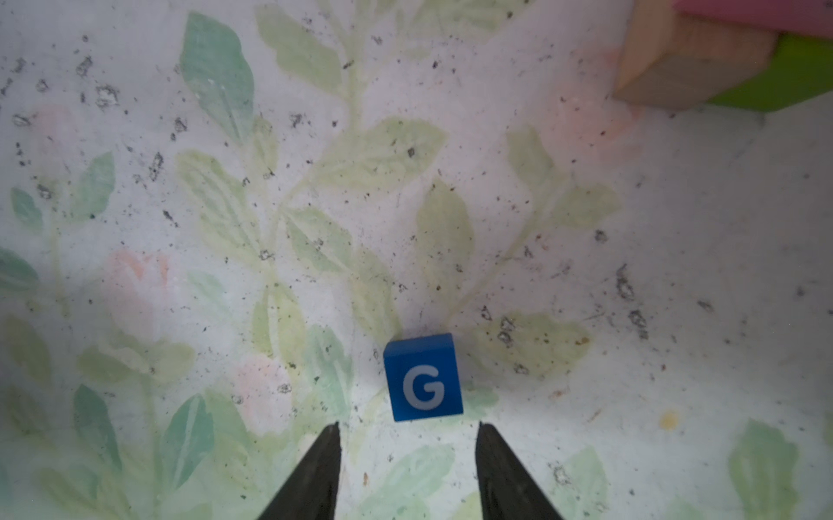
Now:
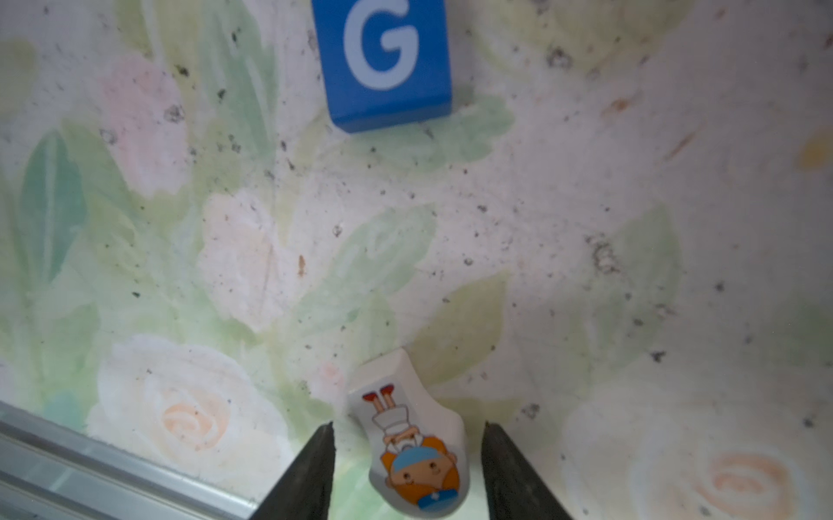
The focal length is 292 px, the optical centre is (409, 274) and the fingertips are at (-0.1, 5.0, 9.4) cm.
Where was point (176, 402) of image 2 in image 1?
out of view
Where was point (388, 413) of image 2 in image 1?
out of view
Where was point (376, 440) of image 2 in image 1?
out of view
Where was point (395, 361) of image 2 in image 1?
out of view
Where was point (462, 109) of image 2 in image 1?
[467, 392]
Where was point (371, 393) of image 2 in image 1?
out of view
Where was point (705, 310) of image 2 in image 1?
[625, 506]
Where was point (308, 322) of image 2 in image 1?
[369, 515]
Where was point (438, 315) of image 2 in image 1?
[459, 510]
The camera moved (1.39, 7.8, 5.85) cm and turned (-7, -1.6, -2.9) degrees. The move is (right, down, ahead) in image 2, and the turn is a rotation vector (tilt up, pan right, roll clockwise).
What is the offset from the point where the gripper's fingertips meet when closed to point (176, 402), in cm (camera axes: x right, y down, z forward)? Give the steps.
Same point in image 1: out of view, so can't triangulate
Estimated depth ≈ 11.7 cm
Right of the camera ≈ -9.3 cm
Down from the camera ≈ 4.8 cm
Offset = (right, down, depth) − fingertips = (-9.3, 4.8, 11.7) − (-0.1, 5.0, 9.4) = (-9.2, -0.2, 2.3) cm
Would the fingertips close on that exact spot? no
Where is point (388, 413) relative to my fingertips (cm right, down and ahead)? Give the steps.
Same point in image 1: out of view, so can't triangulate
Estimated depth ≈ 8.8 cm
Right of the camera ≈ -0.6 cm
Down from the camera ≈ 3.9 cm
Offset = (right, down, depth) − fingertips = (-0.6, 3.9, 8.8) − (-0.1, 5.0, 9.4) = (-0.5, -1.1, -0.6) cm
Would the fingertips close on that exact spot? maybe
